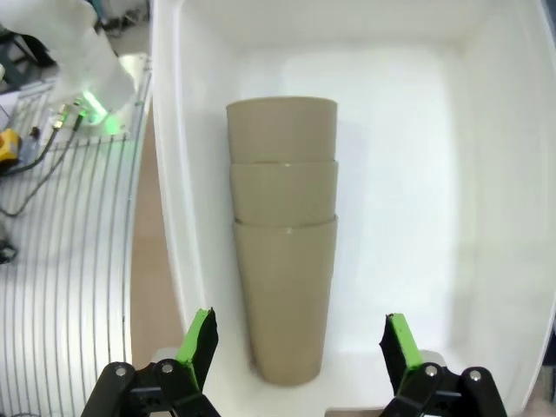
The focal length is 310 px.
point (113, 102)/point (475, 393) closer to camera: Point (475, 393).
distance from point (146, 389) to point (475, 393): 10.8 cm.
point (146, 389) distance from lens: 8.6 cm.
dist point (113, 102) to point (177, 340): 50.4 cm.
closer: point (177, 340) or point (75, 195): Point (177, 340).
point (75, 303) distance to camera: 46.4 cm.
